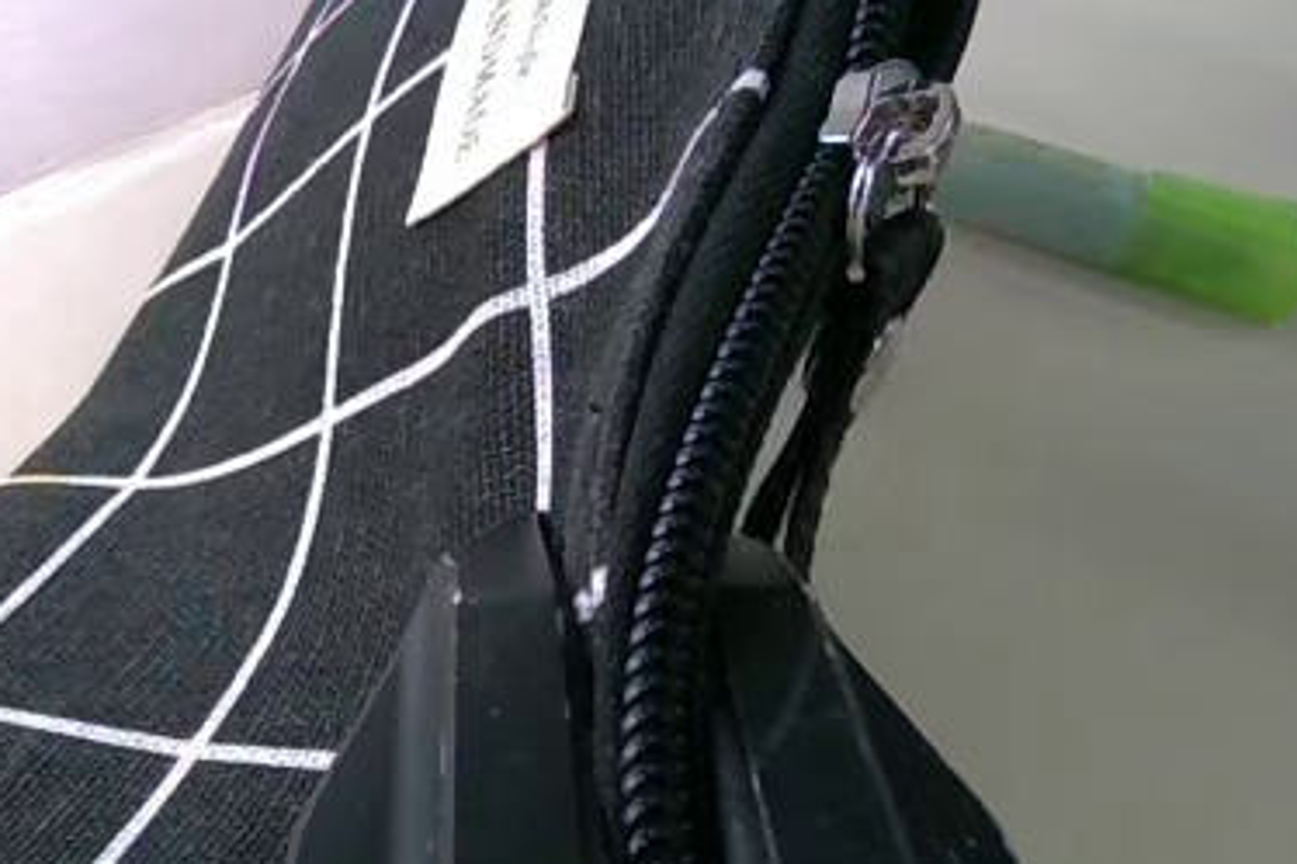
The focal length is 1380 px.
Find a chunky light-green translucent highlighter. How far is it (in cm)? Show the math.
Position in the image: (1125, 223)
Edges: (1116, 277), (1141, 172)
Size in the image = √((1141 − 1116)² + (277 − 172)²) = 108 px
Physical size ≈ 2.0 cm
Depth = focal length × physical size ÷ size in the image = 1380 × 2.0 ÷ 108 = 25.6 cm
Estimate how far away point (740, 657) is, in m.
0.07
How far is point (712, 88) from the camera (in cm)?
10.6
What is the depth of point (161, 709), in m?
0.13
